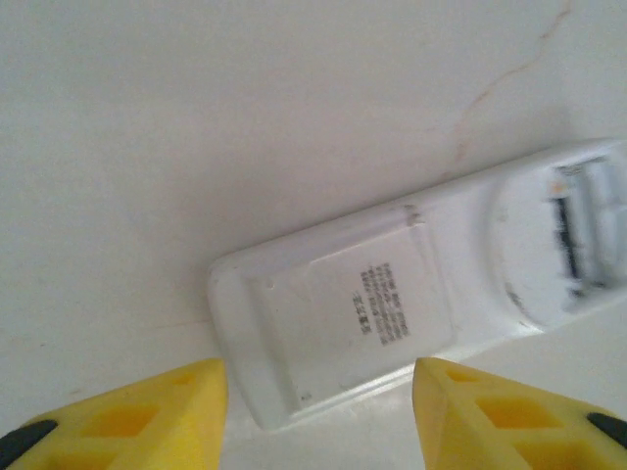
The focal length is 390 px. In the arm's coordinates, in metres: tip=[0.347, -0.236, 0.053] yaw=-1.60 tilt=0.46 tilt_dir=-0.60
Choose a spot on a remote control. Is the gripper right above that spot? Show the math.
Remote control: at (392, 313)
Going straight down, the gripper lands at: (306, 354)
Gap right in the image: about 0.026 m
Gap up in the image: about 0.010 m
Image right, in the arm's axes = (cos(yaw), sin(yaw)) = (cos(-1.60), sin(-1.60)) = (-0.029, -1.000)
Image up, in the arm's axes = (-sin(yaw), cos(yaw)) = (1.000, -0.029)
Move = gap right * image right + gap up * image up = 0.026 * (-0.029, -1.000) + 0.010 * (1.000, -0.029) = (0.009, -0.026) m
Target = tip + move = (0.347, -0.236) + (0.009, -0.026) = (0.356, -0.262) m
Distance to move = sqrt(0.009^2 + (-0.026)^2) = 0.028 m
Lined up (within 0.02 m)? 0.028 >= 0.02, so no
